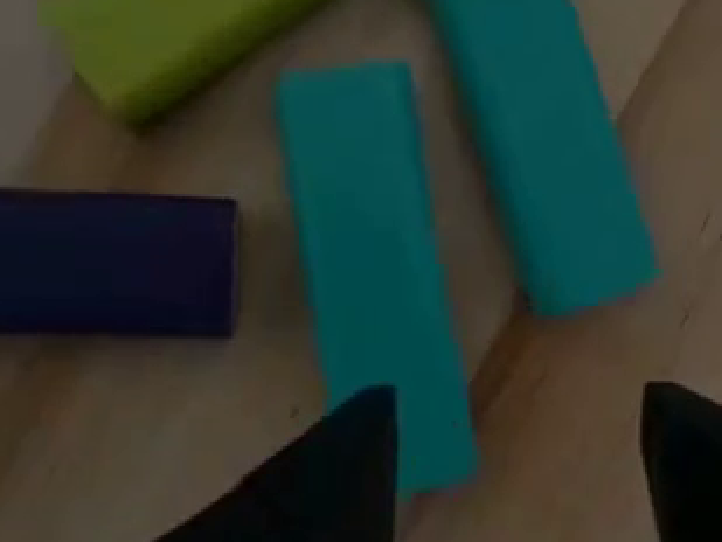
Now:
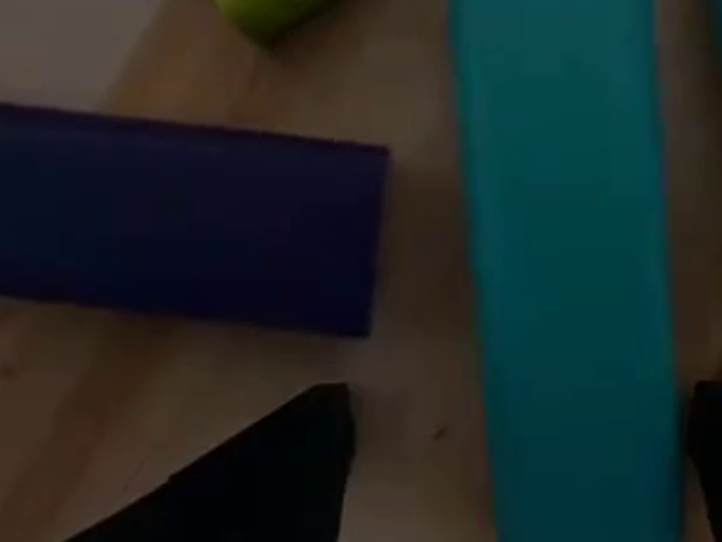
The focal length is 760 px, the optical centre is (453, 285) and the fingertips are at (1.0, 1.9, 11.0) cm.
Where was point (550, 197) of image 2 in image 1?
[348, 225]
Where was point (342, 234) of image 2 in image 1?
[204, 263]
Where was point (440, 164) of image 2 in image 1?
[274, 210]
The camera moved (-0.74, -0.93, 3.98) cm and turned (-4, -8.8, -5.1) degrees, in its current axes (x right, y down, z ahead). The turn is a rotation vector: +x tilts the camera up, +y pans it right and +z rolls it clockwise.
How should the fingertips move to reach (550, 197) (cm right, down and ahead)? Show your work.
In image 1: (348, 225)
Lens distortion: small
Corrected for the turn = (348, 225) rotated by (4, 8.8, 5.1) degrees = (473, 168)
Disparity in x = 473 - 550 = -77 px
Pixels from centre = 473 - 453 = 20 px
Depth = (focal length · move right - pixels from centre · move ahead) / disparity = (760 · (-0.74) - 20 · 3.98) / (-77) = (-562.4 - 79.6) / (-77) = -642 / (-77) = 8.3 cm
Right of the camera = (x - centre x) · depth / focal length = (550 - 453) · 8.3 / 760 = 1.1 cm
Down from the camera = (y - centre y) · depth / focal length = (197 - 285) · 8.3 / 760 = -1.0 cm
From the fingertips = (right, down, depth) - fingertips = (1.1, -1.0, 8.3) - (1.0, 1.9, 11.0) = (0.1, -2.9, -2.7) cm
Between the fingers? no
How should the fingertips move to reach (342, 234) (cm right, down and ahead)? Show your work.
In image 1: (204, 263)
Lens distortion: small
Corrected for the turn = (204, 263) rotated by (4, 8.8, 5.1) degrees = (332, 195)
Disparity in y = 195 - 234 = -39 px
Pixels from centre = 195 - 285 = -90 px
Depth = (focal length · move down - pixels from centre · move ahead) / disparity = (760 · (-0.93) - (-90) · 3.98) / (-39) = (-706.8 - (-358.2)) / (-39) = -348.6 / (-39) = 8.9 cm
Right of the camera = (x - centre x) · depth / focal length = (342 - 453) · 8.9 / 760 = -1.3 cm
Down from the camera = (y - centre y) · depth / focal length = (234 - 285) · 8.9 / 760 = -0.6 cm
From the fingertips = (right, down, depth) - fingertips = (-1.3, -0.6, 8.9) - (1.0, 1.9, 11.0) = (-2.3, -2.5, -2.1) cm
Between the fingers? no
